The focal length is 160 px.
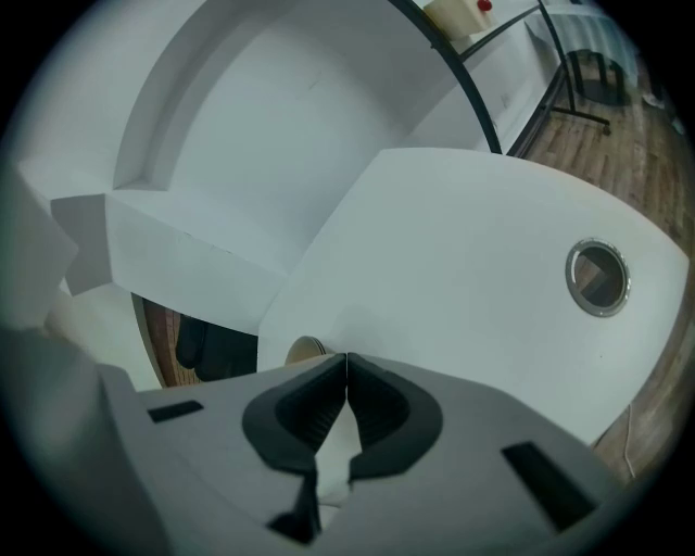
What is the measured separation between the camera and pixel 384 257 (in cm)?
24.3

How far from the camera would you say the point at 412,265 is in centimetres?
20.2

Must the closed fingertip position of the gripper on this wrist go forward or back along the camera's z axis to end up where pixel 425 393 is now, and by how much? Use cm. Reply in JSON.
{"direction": "back", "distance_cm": 4.9}

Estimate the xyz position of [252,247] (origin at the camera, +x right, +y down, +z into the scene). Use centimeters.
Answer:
(-33.6, -9.7, 53.0)

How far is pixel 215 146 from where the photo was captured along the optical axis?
1.199ft

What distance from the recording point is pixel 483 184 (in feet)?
0.506

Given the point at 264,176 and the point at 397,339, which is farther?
the point at 264,176

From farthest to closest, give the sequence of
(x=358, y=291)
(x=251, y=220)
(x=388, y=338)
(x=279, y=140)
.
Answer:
1. (x=251, y=220)
2. (x=279, y=140)
3. (x=358, y=291)
4. (x=388, y=338)

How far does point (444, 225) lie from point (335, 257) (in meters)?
0.227

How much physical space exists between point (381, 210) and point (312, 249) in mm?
254

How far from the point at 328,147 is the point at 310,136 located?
0.239 feet

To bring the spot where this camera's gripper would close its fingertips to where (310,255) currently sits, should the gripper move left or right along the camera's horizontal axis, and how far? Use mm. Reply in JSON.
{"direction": "left", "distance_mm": 103}

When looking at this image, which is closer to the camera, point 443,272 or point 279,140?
point 443,272

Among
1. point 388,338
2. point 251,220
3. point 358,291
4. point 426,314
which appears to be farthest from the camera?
point 251,220

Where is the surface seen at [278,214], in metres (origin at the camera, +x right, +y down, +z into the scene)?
(-0.262, -0.227, 0.576)

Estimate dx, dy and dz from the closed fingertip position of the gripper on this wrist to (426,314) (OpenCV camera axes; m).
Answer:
(0.091, -0.010, 0.059)

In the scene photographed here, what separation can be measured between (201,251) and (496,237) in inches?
25.78

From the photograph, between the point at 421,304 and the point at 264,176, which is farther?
the point at 264,176

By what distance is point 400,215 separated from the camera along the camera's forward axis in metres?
0.250

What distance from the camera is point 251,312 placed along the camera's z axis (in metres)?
0.601

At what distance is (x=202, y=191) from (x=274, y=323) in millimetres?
536

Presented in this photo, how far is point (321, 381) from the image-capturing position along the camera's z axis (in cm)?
7.8

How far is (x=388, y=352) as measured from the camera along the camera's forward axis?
7.13 inches

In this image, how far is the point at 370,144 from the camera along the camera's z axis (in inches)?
20.04

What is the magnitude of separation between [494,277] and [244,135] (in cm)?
69.8

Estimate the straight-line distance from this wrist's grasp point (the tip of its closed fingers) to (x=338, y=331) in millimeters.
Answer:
158

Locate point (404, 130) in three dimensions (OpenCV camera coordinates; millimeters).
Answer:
(218, -554, 496)
